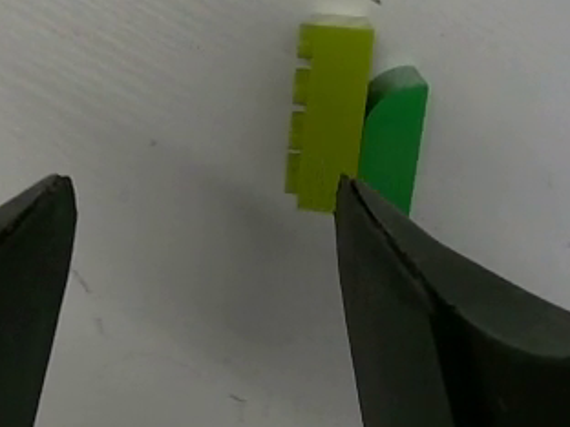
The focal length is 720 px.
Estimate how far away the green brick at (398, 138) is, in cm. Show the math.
True size ≈ 1.9 cm
Opposite edges: (365, 133), (420, 142)
Size in the image = √((420 - 365)² + (142 - 133)²) = 56 px
Depth = focal length × true size / size in the image = 720 × 1.9 / 56 = 24.4 cm
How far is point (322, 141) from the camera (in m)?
0.237
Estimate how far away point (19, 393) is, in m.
0.113
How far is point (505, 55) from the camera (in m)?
0.256
